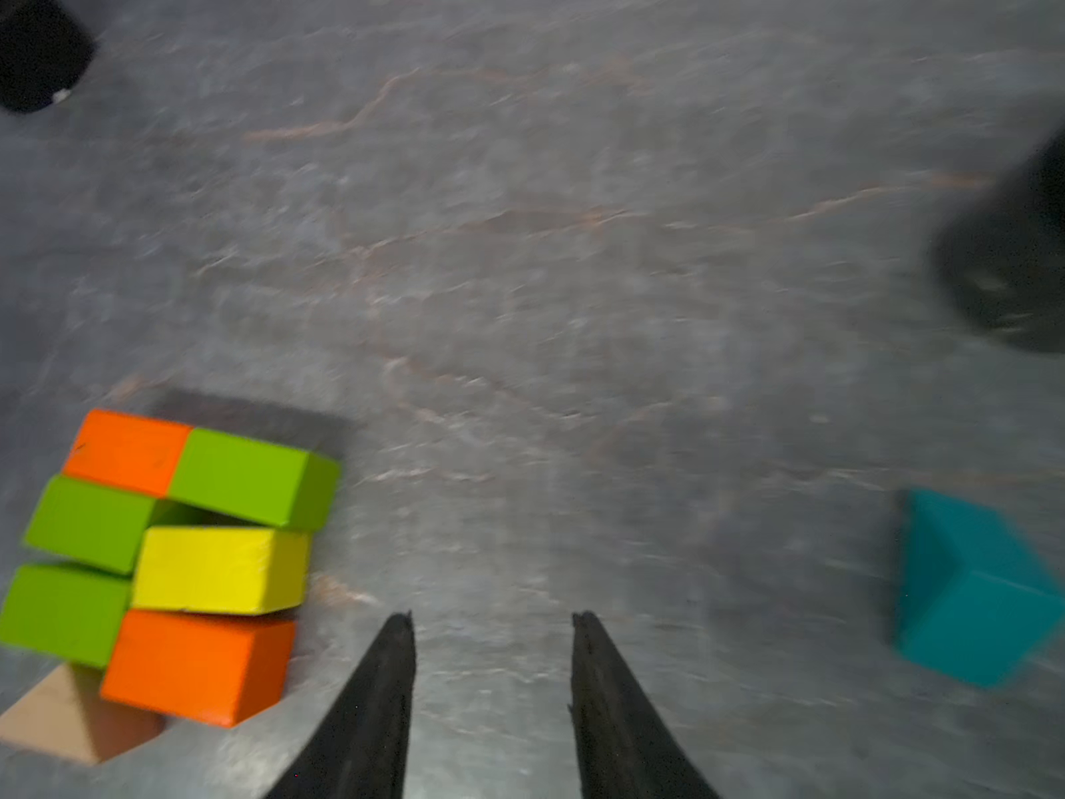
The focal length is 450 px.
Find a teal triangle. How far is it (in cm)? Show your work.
Location: (973, 594)
Edge pixels: (951, 676), (1000, 515)
Size in the image = √((1000 − 951)² + (676 − 515)²) = 168 px
Physical size ≈ 5.6 cm
Depth = focal length × physical size ÷ size in the image = 450 × 5.6 ÷ 168 = 15.0 cm
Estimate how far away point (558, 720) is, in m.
0.168
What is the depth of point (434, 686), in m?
0.179
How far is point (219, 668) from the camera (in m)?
0.166
